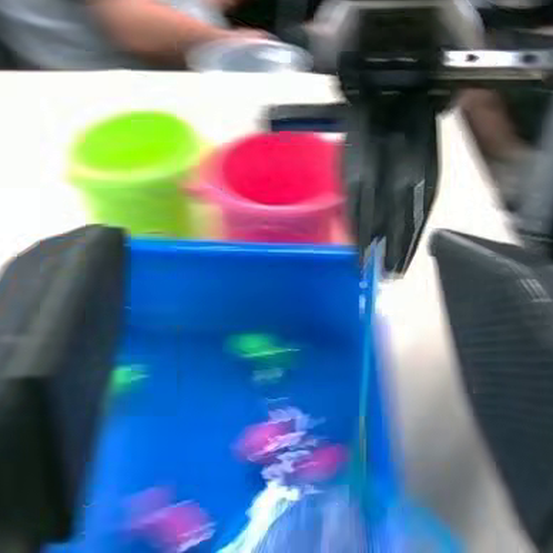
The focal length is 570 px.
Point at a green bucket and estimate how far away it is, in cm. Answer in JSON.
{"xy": [114, 174], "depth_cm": 41.0}
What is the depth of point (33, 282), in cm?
7.0
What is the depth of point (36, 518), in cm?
6.5
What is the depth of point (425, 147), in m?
0.21
